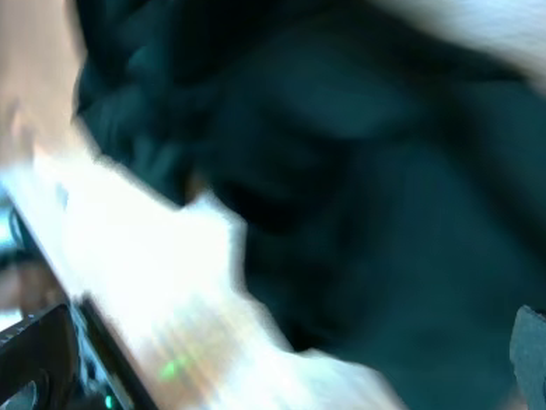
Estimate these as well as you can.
> What's the sideways correction so the jaws line up with the dark fabric @ (422, 184)? Report lengths in m. Just the number. Positive means right.
0.043
> Teleop check — nudging the hand 0.05 m forward, would it still be short of the dark fabric @ (422, 184)?
yes
